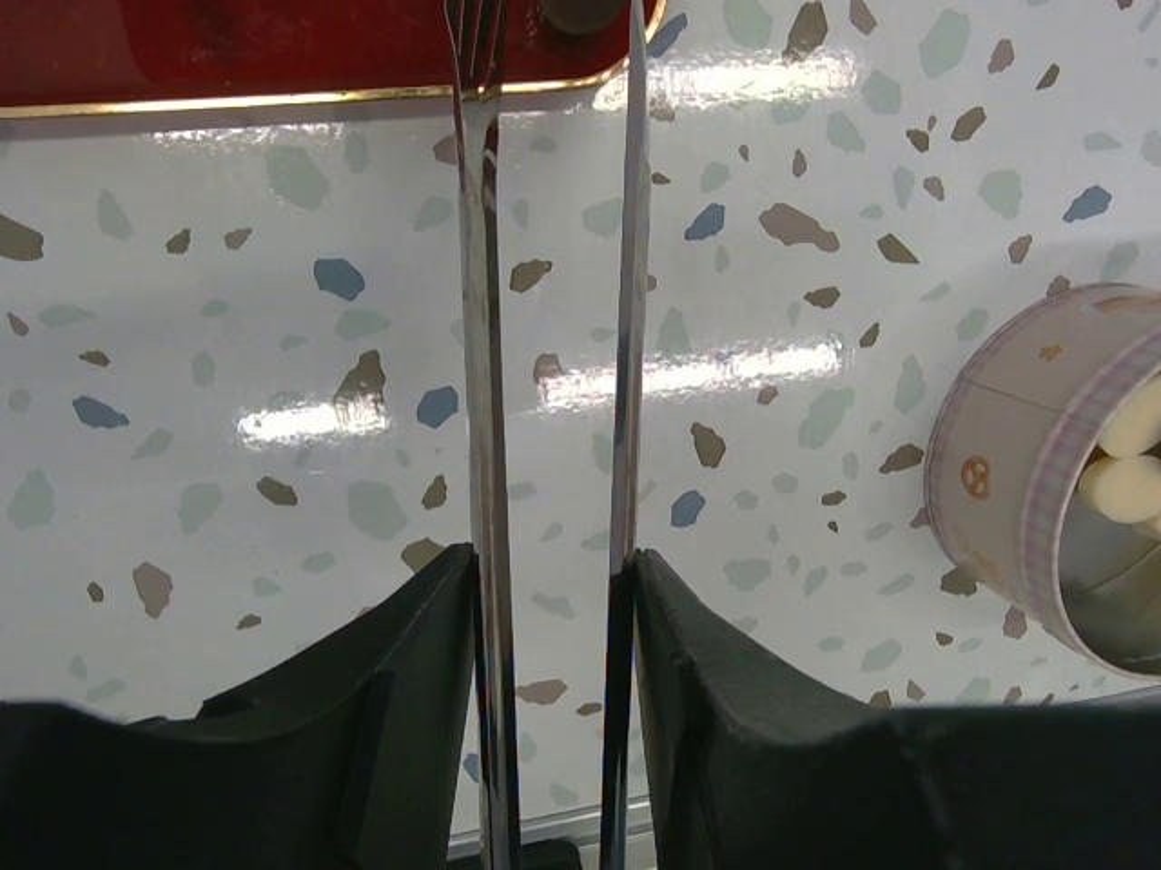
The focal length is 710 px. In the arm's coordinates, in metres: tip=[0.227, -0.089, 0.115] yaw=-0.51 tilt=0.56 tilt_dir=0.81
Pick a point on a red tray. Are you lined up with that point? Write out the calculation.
Red tray: at (75, 55)
Spot straight below the gripper: (518, 424)
Offset right in the image ≈ -0.117 m
Offset up in the image ≈ 0.110 m
Image right, in the arm's axes = (cos(yaw), sin(yaw)) = (cos(-0.51), sin(-0.51)) = (0.873, -0.488)
Image up, in the arm's axes = (-sin(yaw), cos(yaw)) = (0.488, 0.873)
Move = offset right × image right + offset up × image up = -0.117 × (0.873, -0.488) + 0.110 × (0.488, 0.873) = (-0.048, 0.153) m
New position = tip + move = (0.227, -0.089) + (-0.048, 0.153) = (0.179, 0.064) m
Length of the move = √((-0.048)² + 0.153²) = 0.160 m
Lined up (within 0.02 m)? 0.160 ≥ 0.02, so no
